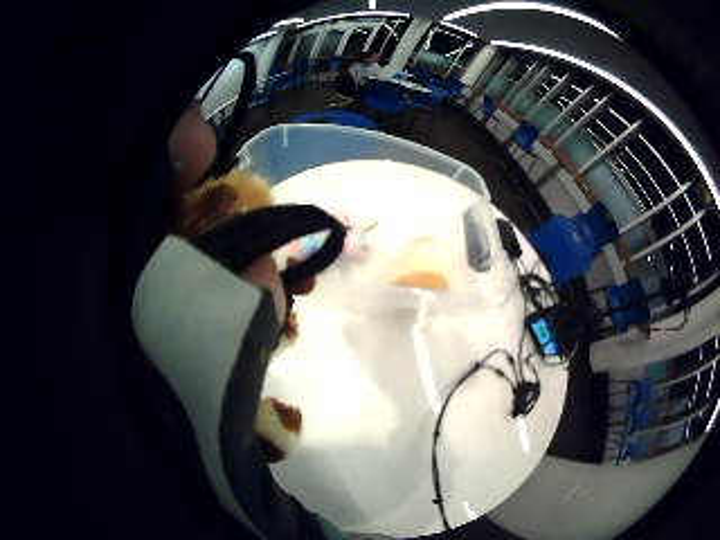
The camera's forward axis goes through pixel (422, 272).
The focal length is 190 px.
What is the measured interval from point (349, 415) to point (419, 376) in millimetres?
138

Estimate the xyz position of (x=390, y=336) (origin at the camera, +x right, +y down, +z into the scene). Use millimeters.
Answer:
(-55, 111, 305)

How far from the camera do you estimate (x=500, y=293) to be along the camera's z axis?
23.2cm

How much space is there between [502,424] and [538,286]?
1.339 feet

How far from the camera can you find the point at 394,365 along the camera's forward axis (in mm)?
284

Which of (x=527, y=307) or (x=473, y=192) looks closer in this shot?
(x=473, y=192)

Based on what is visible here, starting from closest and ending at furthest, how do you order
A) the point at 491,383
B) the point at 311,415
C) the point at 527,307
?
the point at 311,415, the point at 491,383, the point at 527,307

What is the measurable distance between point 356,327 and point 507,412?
0.377 metres

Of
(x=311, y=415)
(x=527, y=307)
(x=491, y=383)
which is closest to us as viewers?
(x=311, y=415)

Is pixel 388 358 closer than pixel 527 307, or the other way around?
pixel 388 358

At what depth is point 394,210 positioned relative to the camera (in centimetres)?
31.5

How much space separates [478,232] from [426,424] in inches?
13.37

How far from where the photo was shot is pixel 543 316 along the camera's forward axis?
0.401 meters

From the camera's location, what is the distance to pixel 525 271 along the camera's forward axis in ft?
1.702

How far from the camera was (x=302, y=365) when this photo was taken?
22.9cm

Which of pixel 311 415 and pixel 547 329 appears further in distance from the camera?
pixel 547 329

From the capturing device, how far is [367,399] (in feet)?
0.797

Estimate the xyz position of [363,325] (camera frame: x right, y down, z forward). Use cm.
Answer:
(-10.0, 9.0, 29.7)

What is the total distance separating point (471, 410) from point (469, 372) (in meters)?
0.085

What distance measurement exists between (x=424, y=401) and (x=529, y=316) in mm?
333

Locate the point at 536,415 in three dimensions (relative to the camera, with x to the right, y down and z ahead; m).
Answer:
(0.299, 0.374, 0.319)

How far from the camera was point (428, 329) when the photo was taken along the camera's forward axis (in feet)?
1.098

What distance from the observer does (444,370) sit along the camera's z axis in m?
0.311
